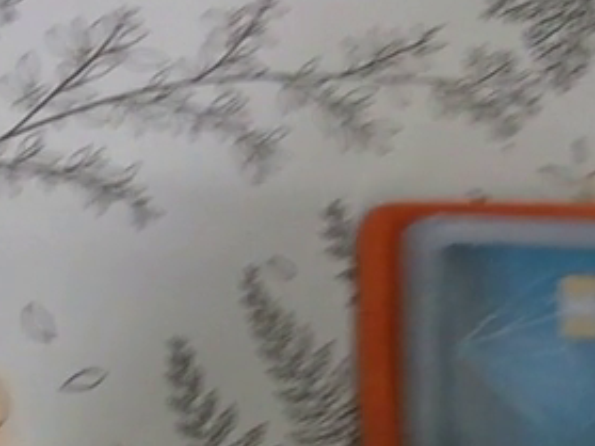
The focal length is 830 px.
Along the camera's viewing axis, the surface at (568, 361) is 0.149 m out.
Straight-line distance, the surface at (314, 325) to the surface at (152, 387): 0.031 m.
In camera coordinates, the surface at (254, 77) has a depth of 0.153 m.
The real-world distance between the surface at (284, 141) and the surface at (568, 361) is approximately 0.064 m.
